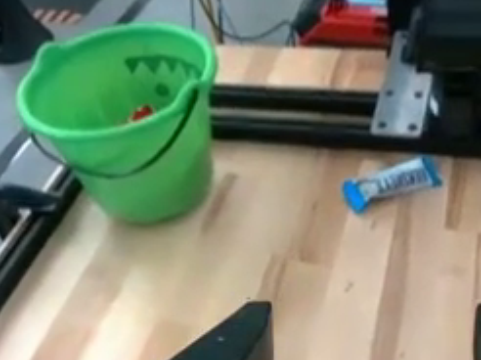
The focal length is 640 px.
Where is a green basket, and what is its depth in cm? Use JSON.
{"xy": [128, 67], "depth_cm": 60.4}
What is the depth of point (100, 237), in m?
0.58
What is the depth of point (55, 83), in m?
0.56
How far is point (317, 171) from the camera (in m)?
0.62
